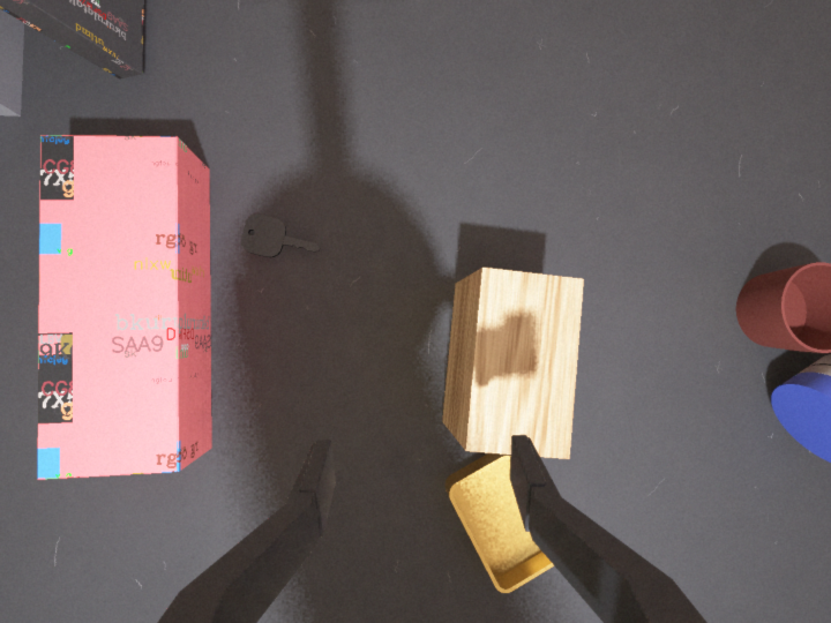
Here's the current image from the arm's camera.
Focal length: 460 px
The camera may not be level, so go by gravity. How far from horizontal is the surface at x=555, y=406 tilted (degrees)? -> 0
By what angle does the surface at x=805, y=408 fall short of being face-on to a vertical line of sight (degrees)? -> 90
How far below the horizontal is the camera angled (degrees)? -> 84
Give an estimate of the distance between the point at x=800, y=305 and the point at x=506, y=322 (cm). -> 24.2
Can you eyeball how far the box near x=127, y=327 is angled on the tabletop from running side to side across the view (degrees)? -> 88
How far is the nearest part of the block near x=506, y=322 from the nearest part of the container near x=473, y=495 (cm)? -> 1.4
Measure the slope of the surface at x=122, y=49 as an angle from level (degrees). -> 68
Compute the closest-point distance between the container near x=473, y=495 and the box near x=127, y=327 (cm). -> 14.7
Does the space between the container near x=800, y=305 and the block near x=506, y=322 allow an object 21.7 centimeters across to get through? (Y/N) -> N
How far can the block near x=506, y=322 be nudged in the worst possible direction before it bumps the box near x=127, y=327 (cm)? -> 14.3
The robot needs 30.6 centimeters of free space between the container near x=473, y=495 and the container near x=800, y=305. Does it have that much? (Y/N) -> N
